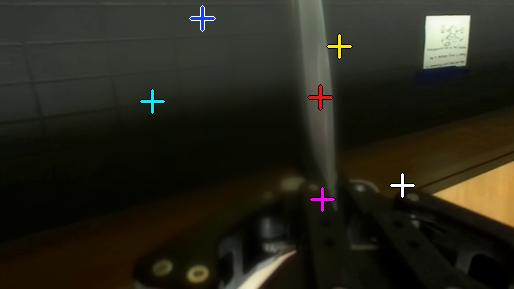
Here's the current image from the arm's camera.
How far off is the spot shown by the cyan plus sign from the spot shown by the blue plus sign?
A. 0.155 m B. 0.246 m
A
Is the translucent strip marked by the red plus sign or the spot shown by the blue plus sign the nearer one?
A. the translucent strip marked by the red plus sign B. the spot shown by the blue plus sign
A
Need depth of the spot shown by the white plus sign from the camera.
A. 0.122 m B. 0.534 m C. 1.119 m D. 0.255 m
B
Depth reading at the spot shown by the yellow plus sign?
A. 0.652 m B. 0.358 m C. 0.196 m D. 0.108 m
A
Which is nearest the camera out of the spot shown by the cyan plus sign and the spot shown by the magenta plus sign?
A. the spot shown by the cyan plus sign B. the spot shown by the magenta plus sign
B
